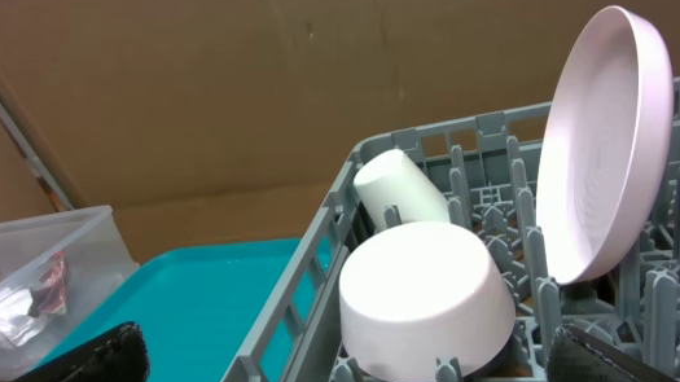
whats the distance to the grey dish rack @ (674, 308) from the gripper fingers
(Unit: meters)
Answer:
0.198 m
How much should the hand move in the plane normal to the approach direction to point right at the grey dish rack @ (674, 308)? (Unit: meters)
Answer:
right: 0.161 m and down: 0.066 m
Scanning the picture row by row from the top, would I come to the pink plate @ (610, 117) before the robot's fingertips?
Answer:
yes
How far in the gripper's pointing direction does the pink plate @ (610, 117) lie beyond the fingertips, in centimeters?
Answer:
21.5 cm
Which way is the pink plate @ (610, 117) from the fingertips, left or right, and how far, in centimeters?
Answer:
right: 18.2 cm
